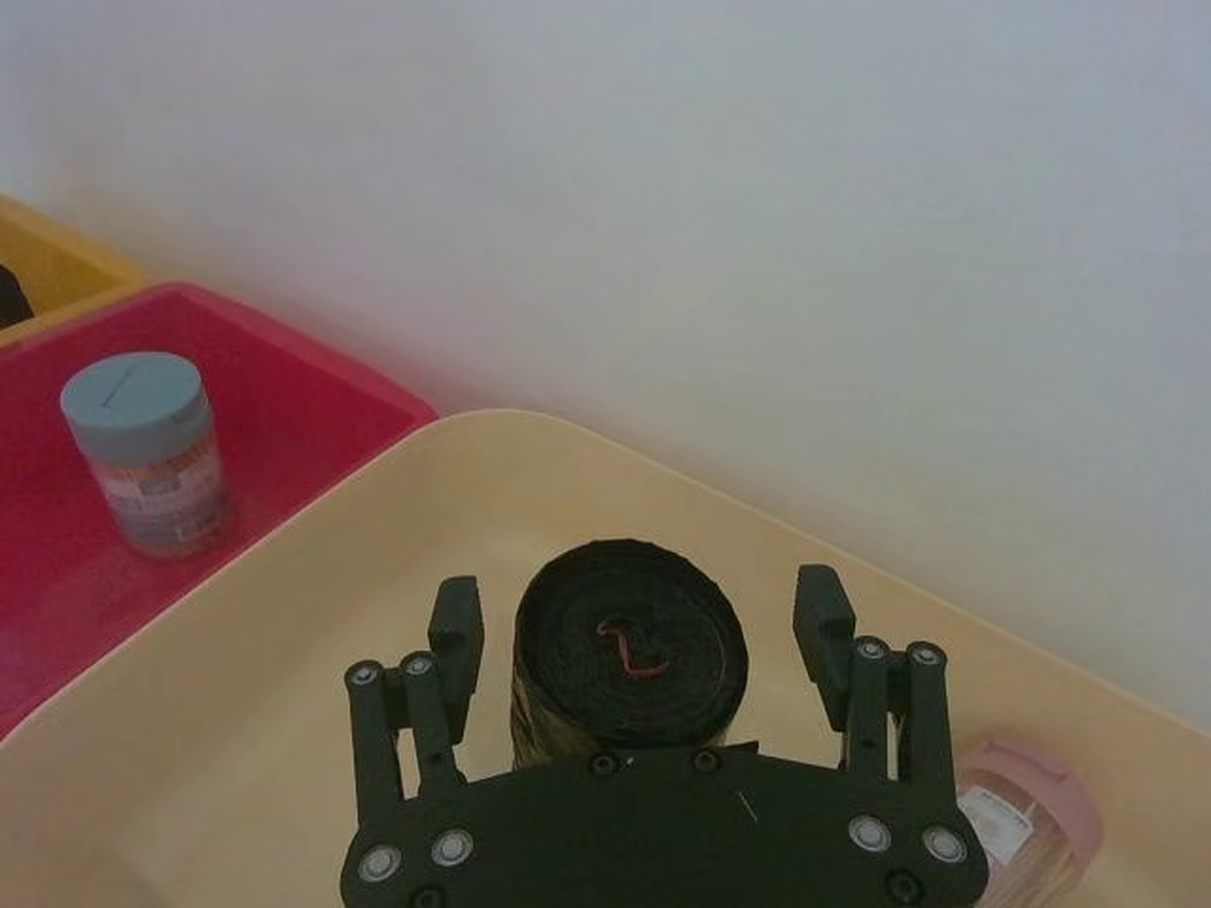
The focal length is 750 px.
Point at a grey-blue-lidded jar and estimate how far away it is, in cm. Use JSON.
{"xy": [137, 407], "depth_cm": 28.3}
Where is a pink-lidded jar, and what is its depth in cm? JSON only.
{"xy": [1035, 818], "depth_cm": 25.7}
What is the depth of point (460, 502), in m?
0.335
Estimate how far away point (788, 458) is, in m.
0.293
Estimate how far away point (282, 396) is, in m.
0.361
